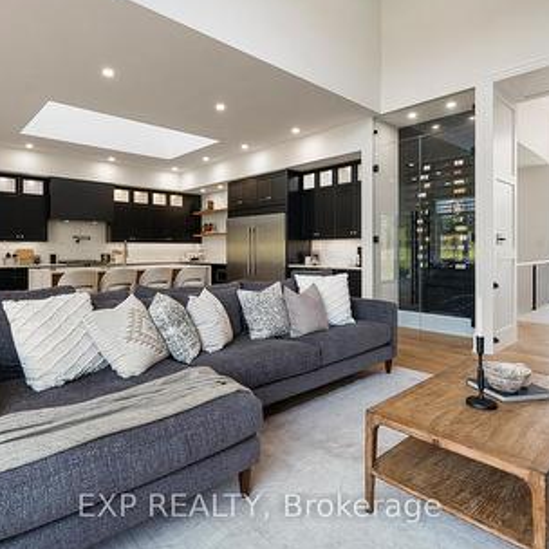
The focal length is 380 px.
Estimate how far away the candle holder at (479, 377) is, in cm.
169.2
